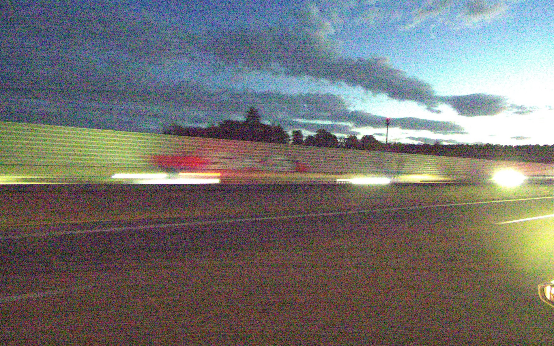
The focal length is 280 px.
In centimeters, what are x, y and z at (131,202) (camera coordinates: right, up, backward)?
(-426, -76, -817)

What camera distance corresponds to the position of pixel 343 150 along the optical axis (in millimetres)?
38071

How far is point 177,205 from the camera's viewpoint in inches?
344

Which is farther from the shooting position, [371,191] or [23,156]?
[23,156]

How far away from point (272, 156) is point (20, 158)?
2180cm

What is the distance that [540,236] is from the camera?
702 cm

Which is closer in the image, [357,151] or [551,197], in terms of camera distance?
[551,197]

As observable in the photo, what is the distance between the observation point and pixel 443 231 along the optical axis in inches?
294

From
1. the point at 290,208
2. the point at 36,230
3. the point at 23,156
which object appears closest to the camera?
the point at 36,230

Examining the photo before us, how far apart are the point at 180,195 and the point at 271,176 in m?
23.6

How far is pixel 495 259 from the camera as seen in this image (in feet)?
16.8

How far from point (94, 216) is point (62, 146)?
19872mm

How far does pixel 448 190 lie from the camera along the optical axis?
16.5m

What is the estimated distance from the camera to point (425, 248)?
5.71 meters

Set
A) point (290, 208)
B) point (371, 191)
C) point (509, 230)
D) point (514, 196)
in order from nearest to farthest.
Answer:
1. point (509, 230)
2. point (290, 208)
3. point (371, 191)
4. point (514, 196)

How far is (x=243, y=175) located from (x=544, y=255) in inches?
1051

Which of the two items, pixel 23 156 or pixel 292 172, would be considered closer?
pixel 23 156

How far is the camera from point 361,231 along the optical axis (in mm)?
7195

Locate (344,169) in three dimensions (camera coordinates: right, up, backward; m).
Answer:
(8.87, 0.73, -38.31)

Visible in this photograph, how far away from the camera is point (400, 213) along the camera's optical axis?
34.4ft

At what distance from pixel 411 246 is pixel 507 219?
6.22 metres

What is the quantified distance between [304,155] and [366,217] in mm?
25635

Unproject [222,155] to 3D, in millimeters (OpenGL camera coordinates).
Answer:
(-5846, 1947, -29491)
